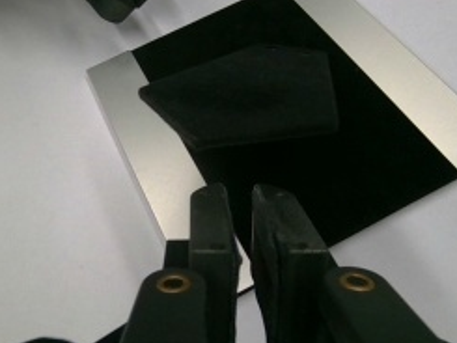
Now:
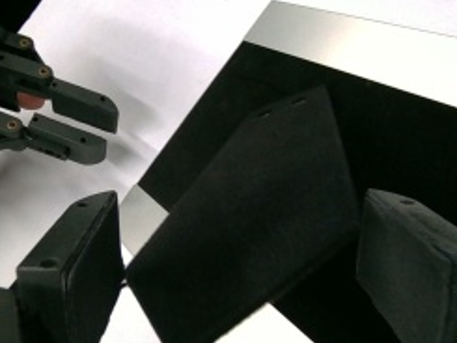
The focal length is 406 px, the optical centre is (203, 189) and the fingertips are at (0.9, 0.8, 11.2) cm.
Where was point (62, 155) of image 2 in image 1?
out of view
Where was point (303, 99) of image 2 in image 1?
[307, 53]
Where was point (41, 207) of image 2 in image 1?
[26, 29]
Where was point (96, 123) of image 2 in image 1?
out of view
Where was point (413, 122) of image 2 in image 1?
[373, 111]
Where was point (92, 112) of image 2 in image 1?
out of view
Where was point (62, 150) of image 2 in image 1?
out of view
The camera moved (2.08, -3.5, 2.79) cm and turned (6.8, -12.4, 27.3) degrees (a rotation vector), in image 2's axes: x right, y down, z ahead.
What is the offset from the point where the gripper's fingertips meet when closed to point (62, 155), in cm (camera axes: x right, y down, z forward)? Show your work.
In image 1: out of view, so can't triangulate
Depth ≈ 22.3 cm
Right of the camera = (x - centre x) × depth / focal length = (62 - 203) × 22.3 / 406 = -7.7 cm
Down from the camera = (y - centre y) × depth / focal length = (155 - 189) × 22.3 / 406 = -1.9 cm
Offset = (right, down, depth) - fingertips = (-7.7, -1.9, 22.3) - (0.9, 0.8, 11.2) = (-8.6, -2.7, 11.1) cm
Is that point where the fingertips would close? no
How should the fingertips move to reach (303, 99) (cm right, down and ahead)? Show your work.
In image 1: (307, 53)
Lens distortion: small
Without the rotation = (307, 53) rotated by (-6.8, 12.4, -27.3) degrees = (331, 43)
Shift in y = 43 - 99 = -56 px
Pixels from centre = 43 - 189 = -146 px
Depth = (focal length × move down - pixels from centre × move ahead) / shift = (406 × (-3.5) - (-146) × 2.79) / (-56) = (-1421 - (-407.34)) / (-56) = -1013.66 / (-56) = 18.1 cm
Right of the camera = (x - centre x) × depth / focal length = (303 - 203) × 18.1 / 406 = 4.5 cm
Down from the camera = (y - centre y) × depth / focal length = (99 - 189) × 18.1 / 406 = -4.0 cm
Offset = (right, down, depth) - fingertips = (4.5, -4.0, 18.1) - (0.9, 0.8, 11.2) = (3.6, -4.8, 6.9) cm
Is that point where the fingertips would close? no
